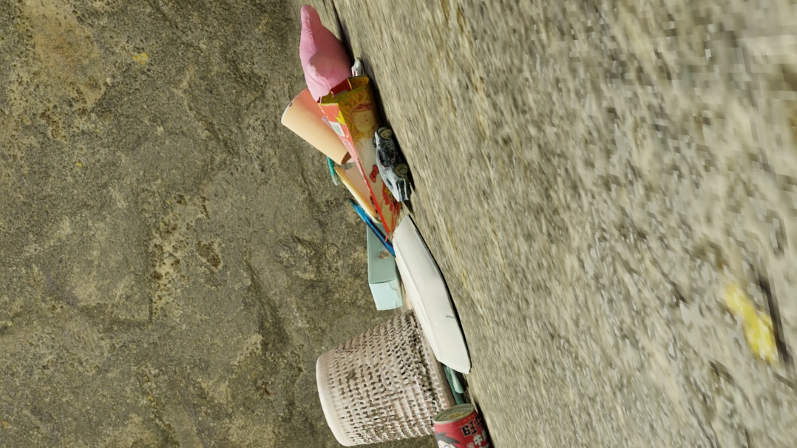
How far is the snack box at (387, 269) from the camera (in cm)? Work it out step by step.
Endpoints: (369, 227), (386, 310)
Actual span ≈ 15.8 cm
Span in the image = √((386 − 369)² + (310 − 227)²) = 85 px
Focal length ≈ 680 px
Distance from the camera = focal length × actual span / span in the image = 680 × 15.8 / 85 = 126.4 cm
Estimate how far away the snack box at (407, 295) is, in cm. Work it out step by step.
Endpoints: (402, 261), (416, 323)
Actual span ≈ 11.2 cm
Span in the image = √((416 − 402)² + (323 − 261)²) = 64 px
Distance from the camera = focal length × actual span / span in the image = 680 × 11.2 / 64 = 119.0 cm
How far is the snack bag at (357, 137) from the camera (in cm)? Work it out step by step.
Endpoints: (333, 88), (400, 217)
Actual span ≈ 19.7 cm
Span in the image = √((400 − 333)² + (217 − 88)²) = 145 px
Distance from the camera = focal length × actual span / span in the image = 680 × 19.7 / 145 = 92.4 cm
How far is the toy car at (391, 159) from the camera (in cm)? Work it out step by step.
Endpoints: (376, 130), (408, 201)
Actual span ≈ 9.6 cm
Span in the image = √((408 − 376)² + (201 − 130)²) = 78 px
Distance from the camera = focal length × actual span / span in the image = 680 × 9.6 / 78 = 83.7 cm
